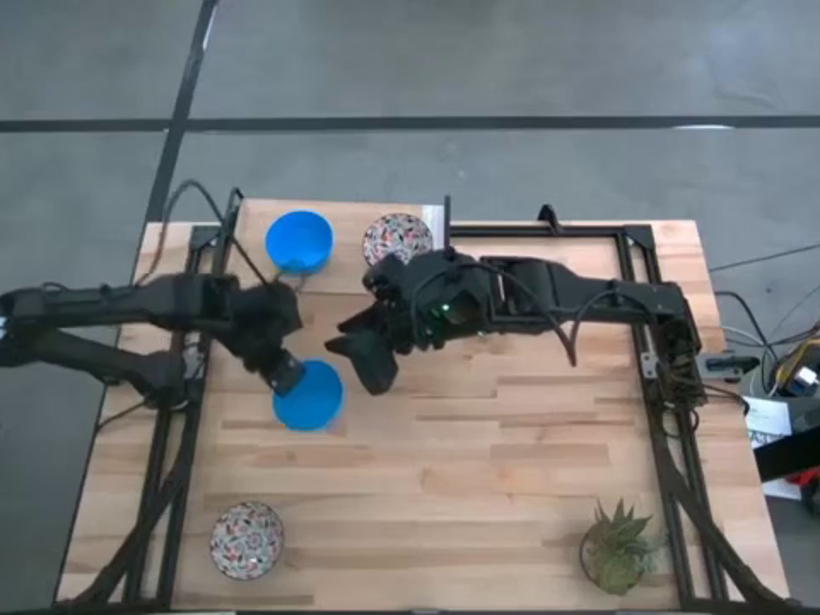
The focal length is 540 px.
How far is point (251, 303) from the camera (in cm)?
72.7
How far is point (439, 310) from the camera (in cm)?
53.4
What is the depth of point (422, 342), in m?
0.620
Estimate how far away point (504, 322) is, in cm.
55.0
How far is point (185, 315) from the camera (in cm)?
68.6
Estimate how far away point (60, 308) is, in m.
0.670
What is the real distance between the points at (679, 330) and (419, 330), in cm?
31.2
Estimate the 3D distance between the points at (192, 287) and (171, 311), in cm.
4.0
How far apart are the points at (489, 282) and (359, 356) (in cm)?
15.4
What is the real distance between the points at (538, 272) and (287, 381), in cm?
40.3
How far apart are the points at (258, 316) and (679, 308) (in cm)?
52.3
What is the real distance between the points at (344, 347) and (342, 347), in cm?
0.3
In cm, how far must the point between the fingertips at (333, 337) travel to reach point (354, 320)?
3.3
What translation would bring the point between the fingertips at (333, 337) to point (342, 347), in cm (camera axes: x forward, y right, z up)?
-3.5, 1.5, -1.0
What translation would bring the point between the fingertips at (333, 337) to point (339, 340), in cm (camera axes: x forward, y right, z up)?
-3.9, 1.1, -0.2
